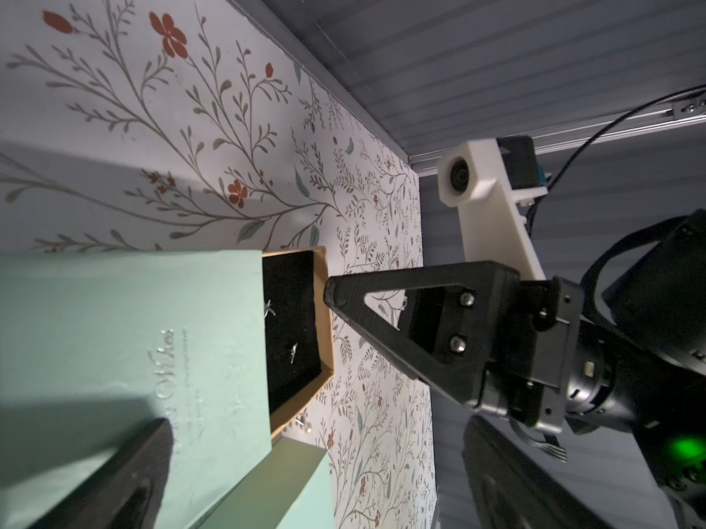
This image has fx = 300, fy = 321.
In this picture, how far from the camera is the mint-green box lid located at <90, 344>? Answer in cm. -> Approximately 8.0 cm.
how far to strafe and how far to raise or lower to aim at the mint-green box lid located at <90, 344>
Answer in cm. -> The offset is 6.1 cm left and 3.4 cm up.
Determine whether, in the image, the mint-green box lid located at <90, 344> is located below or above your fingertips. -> In the image, the mint-green box lid located at <90, 344> is above the fingertips.
